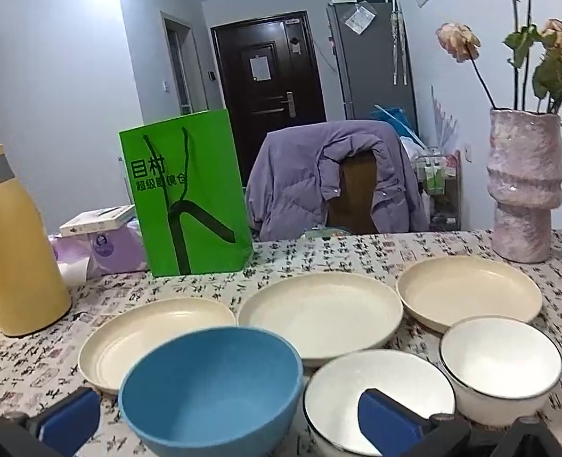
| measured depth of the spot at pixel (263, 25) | 453.4 cm. |
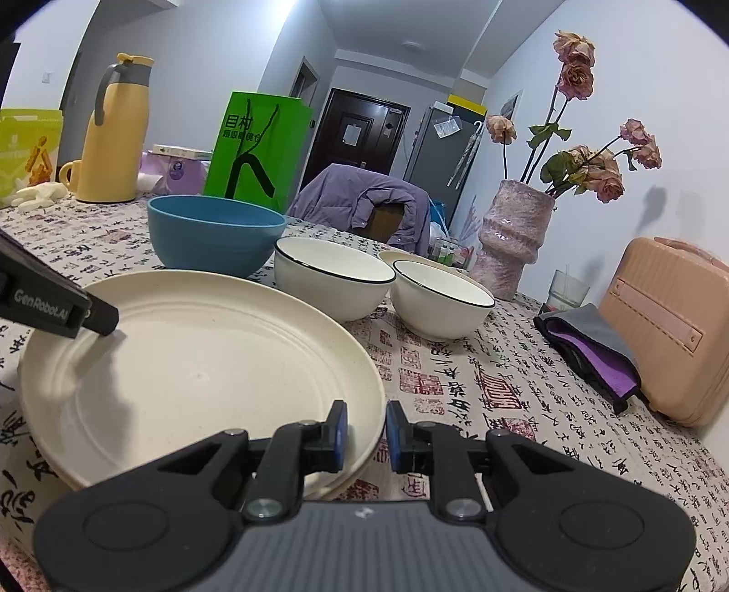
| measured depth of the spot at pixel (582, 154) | 52.1 cm. |
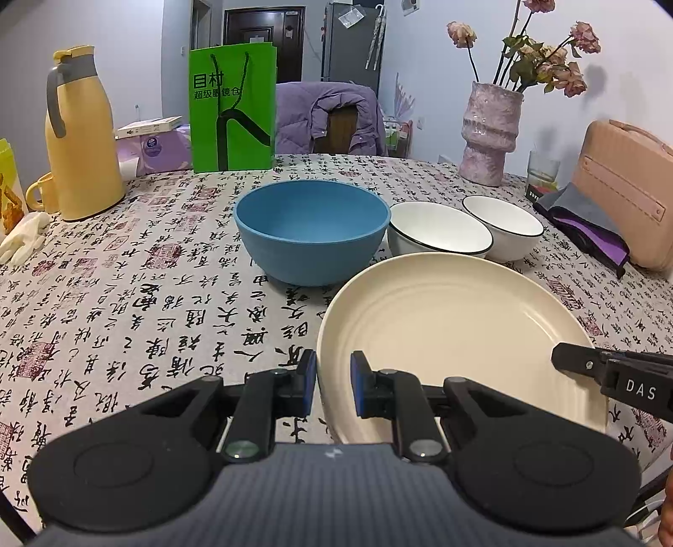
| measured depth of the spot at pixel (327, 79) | 266.8 cm. |
